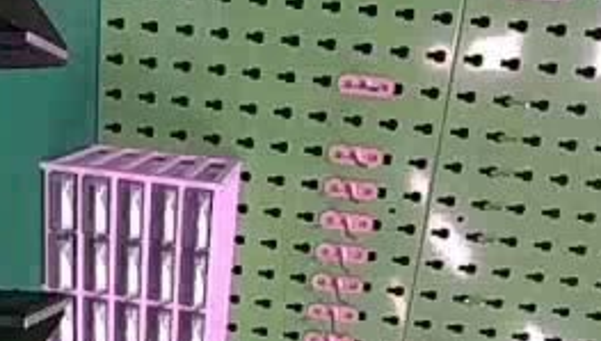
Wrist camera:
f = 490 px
**Question:** Need depth of the spot at pixel (410, 133) from the camera.
[a] 49.3 centimetres [b] 70.4 centimetres [c] 34.5 centimetres
**Answer:** b

**Question:** Now find how far the spot at pixel (469, 42) is from the spot at pixel (551, 74).
[a] 109.2 centimetres [b] 52.1 centimetres [c] 11.9 centimetres [d] 24.9 centimetres
**Answer:** c

**Question:** Can you measure the spot at pixel (419, 33) to the spot at pixel (410, 133)?
[a] 13.7 centimetres [b] 21.8 centimetres [c] 34.9 centimetres
**Answer:** a

**Question:** So how far away from us is the spot at pixel (556, 129) in this picture?
[a] 19.0 centimetres [b] 69.6 centimetres [c] 45.1 centimetres [d] 29.2 centimetres
**Answer:** b

**Question:** At what distance from the camera does the spot at pixel (469, 42) appear?
[a] 67.6 centimetres [b] 137.5 centimetres
**Answer:** a

**Question:** What is the distance between the camera and the spot at pixel (419, 33)?
[a] 19.0 centimetres [b] 10.1 centimetres [c] 35.8 centimetres [d] 67.5 centimetres
**Answer:** d

**Question:** Can you tell how far the spot at pixel (99, 250) is from the camera?
[a] 58.8 centimetres [b] 90.9 centimetres [c] 24.7 centimetres [d] 38.1 centimetres
**Answer:** a

**Question:** Where along the depth axis is the spot at pixel (154, 335), counting from the camera?
[a] 62.9 centimetres [b] 130.1 centimetres
**Answer:** a

